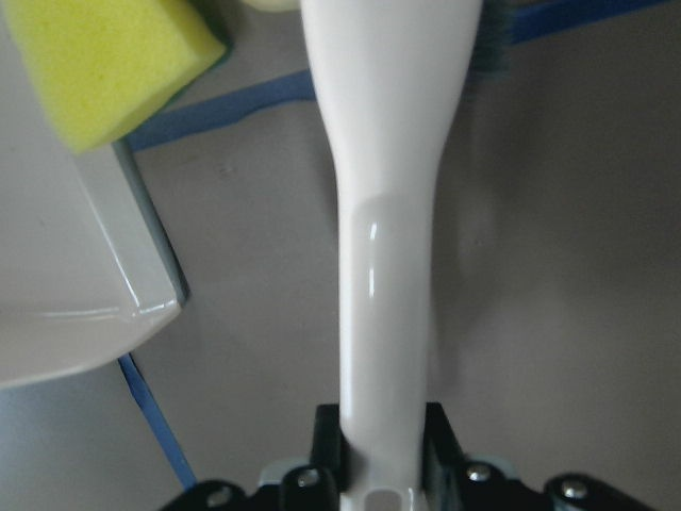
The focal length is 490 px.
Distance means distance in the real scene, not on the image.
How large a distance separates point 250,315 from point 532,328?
10.7cm

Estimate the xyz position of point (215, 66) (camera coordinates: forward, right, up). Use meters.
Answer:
(0.158, -0.042, 0.060)

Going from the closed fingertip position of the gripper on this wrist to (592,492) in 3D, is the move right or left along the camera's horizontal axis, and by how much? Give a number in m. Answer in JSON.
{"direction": "right", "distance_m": 0.041}

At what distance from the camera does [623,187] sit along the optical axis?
0.148 meters

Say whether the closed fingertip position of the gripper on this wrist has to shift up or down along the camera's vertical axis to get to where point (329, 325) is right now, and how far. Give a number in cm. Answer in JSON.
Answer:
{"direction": "up", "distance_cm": 3.2}

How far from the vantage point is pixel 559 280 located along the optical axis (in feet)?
0.541

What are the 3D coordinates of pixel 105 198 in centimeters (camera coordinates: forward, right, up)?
(18.5, -9.1, 2.0)

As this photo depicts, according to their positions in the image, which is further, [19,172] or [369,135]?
[19,172]

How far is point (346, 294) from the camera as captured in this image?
126mm

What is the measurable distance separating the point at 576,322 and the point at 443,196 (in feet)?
0.213

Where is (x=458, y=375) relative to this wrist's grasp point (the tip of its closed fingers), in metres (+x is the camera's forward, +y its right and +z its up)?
(0.030, 0.032, 0.012)

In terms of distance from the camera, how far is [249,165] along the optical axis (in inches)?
6.58

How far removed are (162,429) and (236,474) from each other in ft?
0.139

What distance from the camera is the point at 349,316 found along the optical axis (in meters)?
0.127

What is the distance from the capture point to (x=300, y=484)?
109 mm

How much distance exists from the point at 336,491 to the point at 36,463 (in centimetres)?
24.3

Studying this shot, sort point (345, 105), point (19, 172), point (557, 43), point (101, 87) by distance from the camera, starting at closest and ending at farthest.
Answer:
point (345, 105)
point (557, 43)
point (101, 87)
point (19, 172)

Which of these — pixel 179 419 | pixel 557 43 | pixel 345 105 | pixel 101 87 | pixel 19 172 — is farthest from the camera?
pixel 179 419

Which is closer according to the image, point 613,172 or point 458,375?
point 613,172

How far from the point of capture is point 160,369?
0.220 meters

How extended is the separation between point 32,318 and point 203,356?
8.2 cm

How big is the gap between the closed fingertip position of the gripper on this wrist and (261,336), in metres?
0.066

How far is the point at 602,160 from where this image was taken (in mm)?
146

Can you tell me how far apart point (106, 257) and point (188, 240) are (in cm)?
4.0

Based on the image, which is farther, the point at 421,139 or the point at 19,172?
the point at 19,172

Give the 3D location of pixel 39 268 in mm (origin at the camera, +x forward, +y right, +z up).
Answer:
(207, -130, -7)

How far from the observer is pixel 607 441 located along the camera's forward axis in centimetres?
19.1
